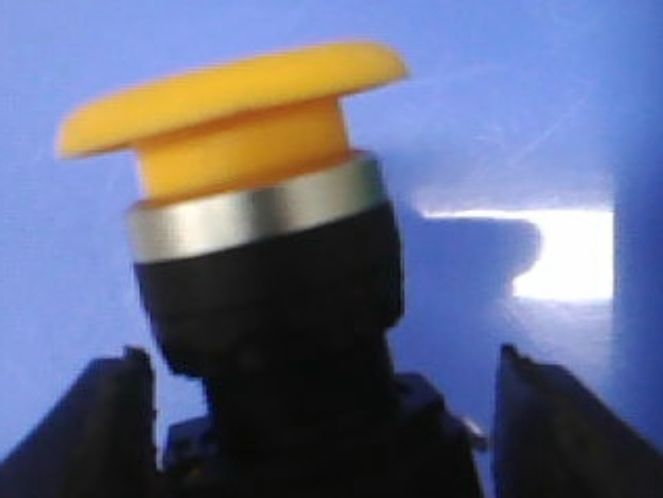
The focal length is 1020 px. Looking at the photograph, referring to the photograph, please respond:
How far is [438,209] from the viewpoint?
208mm

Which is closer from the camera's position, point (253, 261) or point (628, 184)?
point (253, 261)

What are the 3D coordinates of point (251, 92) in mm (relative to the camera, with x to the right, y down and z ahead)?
(-8, -16, 105)

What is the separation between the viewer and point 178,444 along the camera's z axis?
0.121 m

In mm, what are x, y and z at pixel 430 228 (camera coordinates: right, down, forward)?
(20, -4, 209)

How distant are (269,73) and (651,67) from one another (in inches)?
4.83

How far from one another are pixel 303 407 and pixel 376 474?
0.010 metres

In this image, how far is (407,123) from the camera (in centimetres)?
21.1

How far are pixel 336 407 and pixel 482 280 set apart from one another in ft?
0.324

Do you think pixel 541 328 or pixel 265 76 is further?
pixel 541 328

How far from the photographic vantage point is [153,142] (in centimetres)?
11.2

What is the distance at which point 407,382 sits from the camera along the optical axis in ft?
0.409

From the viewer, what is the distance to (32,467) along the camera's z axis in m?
0.094

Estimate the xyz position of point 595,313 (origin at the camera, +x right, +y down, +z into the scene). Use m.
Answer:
(0.052, 0.013, 0.202)

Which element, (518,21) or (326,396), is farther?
(518,21)

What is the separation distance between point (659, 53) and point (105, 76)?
0.381 feet

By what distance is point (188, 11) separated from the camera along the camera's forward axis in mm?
219

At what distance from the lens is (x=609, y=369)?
0.660ft

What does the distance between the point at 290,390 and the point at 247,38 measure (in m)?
0.123

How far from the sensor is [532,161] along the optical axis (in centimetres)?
20.6

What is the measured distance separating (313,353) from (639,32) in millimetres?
128
